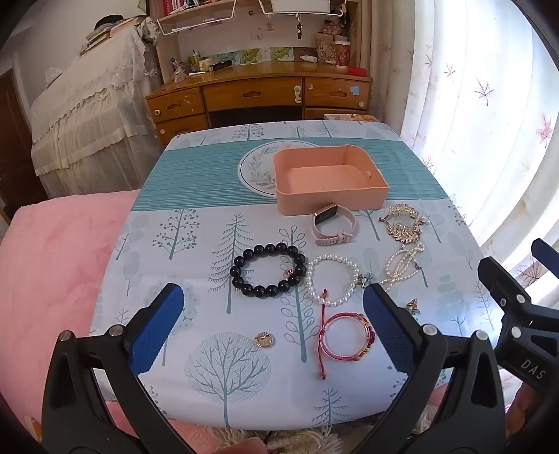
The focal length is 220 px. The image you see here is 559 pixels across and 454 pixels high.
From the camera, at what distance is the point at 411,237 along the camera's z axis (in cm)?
30.7

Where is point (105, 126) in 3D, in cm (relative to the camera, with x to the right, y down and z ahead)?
(-108.4, -60.1, 96.9)

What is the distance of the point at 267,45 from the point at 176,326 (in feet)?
5.596

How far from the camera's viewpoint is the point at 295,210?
35.1 centimetres

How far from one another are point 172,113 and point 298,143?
935 mm

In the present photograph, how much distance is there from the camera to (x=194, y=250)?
1.072 feet

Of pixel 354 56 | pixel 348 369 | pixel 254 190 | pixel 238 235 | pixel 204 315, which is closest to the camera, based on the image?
pixel 348 369

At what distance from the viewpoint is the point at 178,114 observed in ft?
3.431

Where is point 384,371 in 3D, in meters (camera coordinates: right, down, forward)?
(0.134, 0.184, 0.187)

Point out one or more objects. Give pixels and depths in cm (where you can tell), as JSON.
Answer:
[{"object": "red cord bracelet", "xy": [344, 337]}, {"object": "gold leaf hair comb", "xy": [403, 222], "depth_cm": 33.3}, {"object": "black bead bracelet", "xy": [267, 270]}, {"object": "pearl strand", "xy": [402, 266]}, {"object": "wooden desk", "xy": [258, 94], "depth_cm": 98.0}, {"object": "pink smartwatch", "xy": [331, 226], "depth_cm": 34.0}]

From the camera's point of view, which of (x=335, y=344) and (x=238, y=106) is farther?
(x=238, y=106)

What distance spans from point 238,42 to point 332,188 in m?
1.514

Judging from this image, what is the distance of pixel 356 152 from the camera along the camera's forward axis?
0.409 meters

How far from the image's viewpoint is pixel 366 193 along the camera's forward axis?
32.6 cm

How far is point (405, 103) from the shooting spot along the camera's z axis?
0.714 meters

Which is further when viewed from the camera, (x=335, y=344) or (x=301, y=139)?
(x=301, y=139)

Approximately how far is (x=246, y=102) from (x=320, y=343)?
3.680 ft

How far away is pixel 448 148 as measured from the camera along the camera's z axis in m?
0.455
